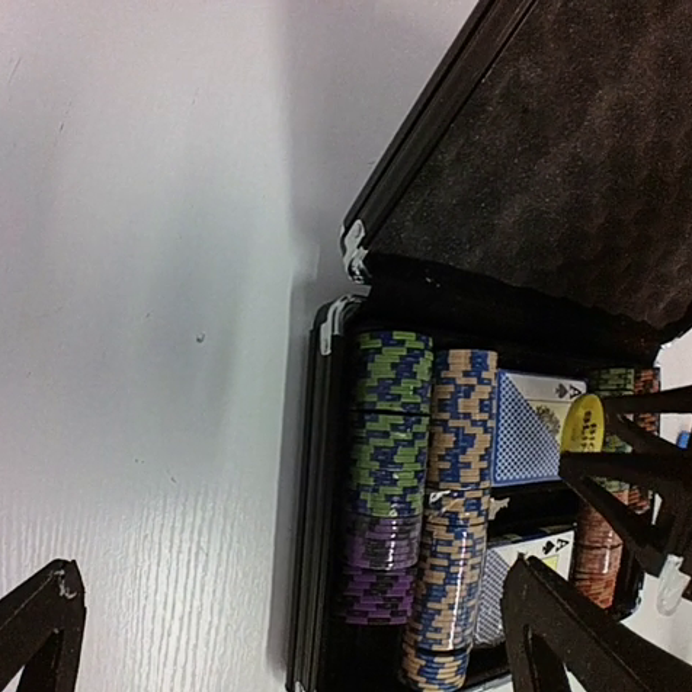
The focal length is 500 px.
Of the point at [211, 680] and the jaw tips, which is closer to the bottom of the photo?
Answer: The point at [211, 680].
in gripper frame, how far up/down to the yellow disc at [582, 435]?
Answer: Down: 5.9 cm.
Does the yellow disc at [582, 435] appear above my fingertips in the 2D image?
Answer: Yes.
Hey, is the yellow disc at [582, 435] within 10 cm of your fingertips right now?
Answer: No.
